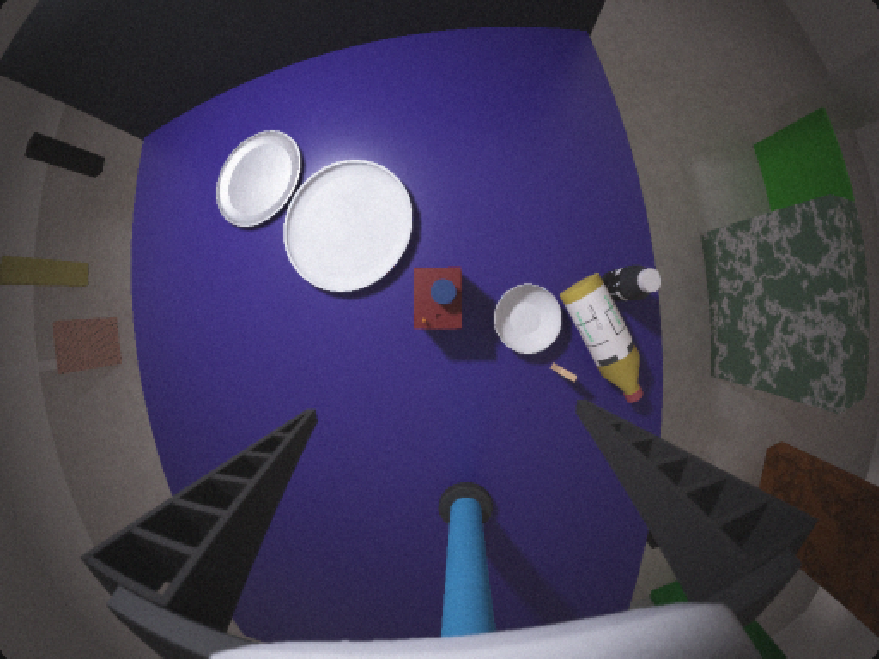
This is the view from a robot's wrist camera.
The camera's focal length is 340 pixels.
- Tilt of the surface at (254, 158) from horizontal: 1 deg
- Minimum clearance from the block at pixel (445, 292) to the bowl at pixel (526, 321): 5 centimeters
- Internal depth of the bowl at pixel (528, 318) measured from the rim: 3 centimeters
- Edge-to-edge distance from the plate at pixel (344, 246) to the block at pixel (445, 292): 4 centimeters
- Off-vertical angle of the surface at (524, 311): 88 deg
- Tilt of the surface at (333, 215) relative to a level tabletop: 0 deg
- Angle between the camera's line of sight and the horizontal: 85 deg
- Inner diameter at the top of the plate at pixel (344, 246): 21 centimeters
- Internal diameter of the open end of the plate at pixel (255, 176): 18 centimeters
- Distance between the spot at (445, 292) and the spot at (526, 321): 15 centimeters
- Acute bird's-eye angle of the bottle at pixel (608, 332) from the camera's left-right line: 59 deg
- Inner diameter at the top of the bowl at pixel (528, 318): 10 centimeters
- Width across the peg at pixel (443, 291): 3 centimeters
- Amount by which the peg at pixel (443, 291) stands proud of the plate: 2 centimeters
